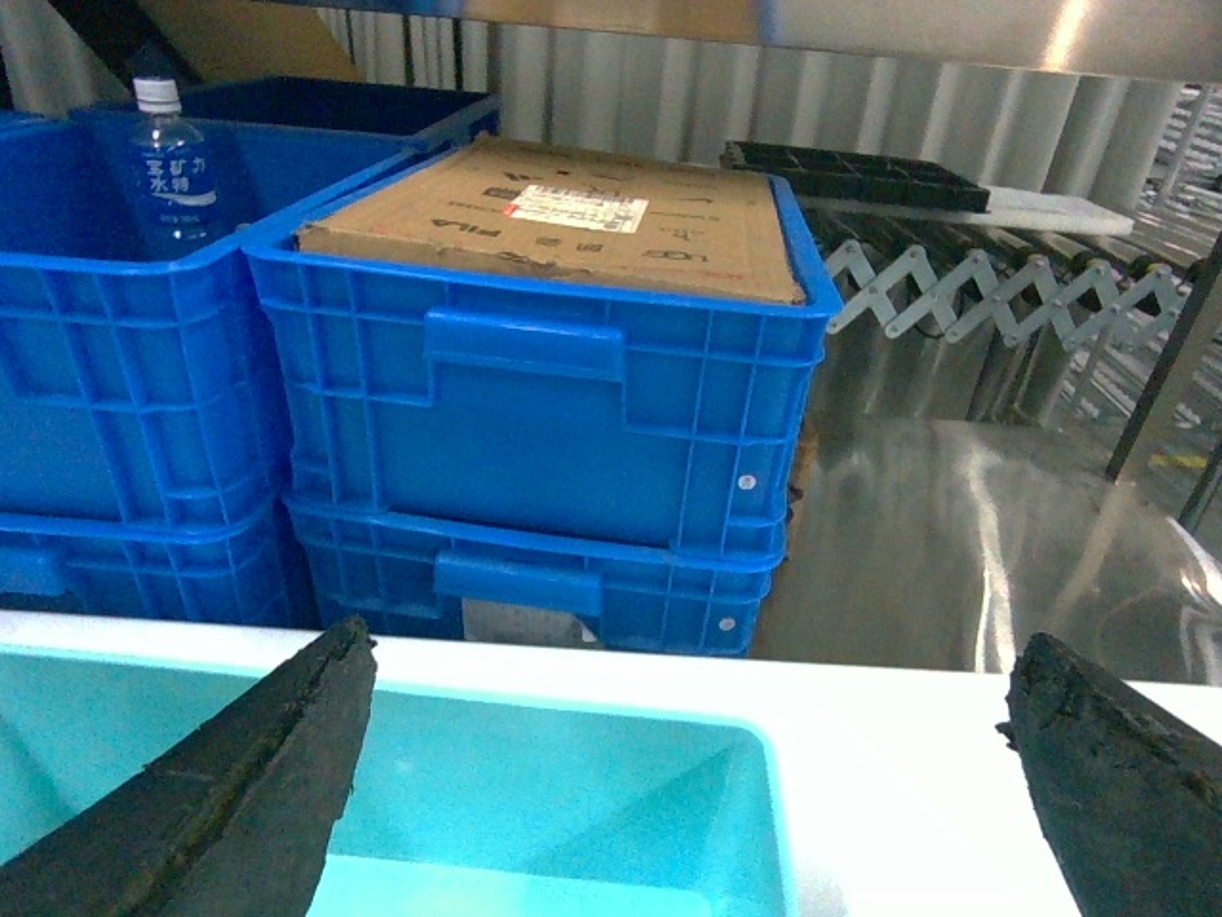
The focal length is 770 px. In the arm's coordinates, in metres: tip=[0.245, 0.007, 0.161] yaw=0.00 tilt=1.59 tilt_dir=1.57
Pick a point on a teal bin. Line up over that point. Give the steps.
Teal bin: at (499, 807)
Going straight down, the gripper lands at: (653, 909)
Offset right in the image ≈ -0.049 m
Offset up in the image ≈ 0.128 m
Image right, in the arm's axes = (cos(yaw), sin(yaw)) = (cos(0.00), sin(0.00)) = (1.000, 0.000)
Image up, in the arm's axes = (-sin(yaw), cos(yaw)) = (0.000, 1.000)
Move = offset right × image right + offset up × image up = -0.049 × (1.000, 0.000) + 0.128 × (0.000, 1.000) = (-0.049, 0.128) m
New position = tip + move = (0.245, 0.007) + (-0.049, 0.128) = (0.196, 0.135) m
Distance to move = √((-0.049)² + 0.128²) = 0.137 m
Lined up before moving (within 0.02 m)? 0.137 ≥ 0.02, so no
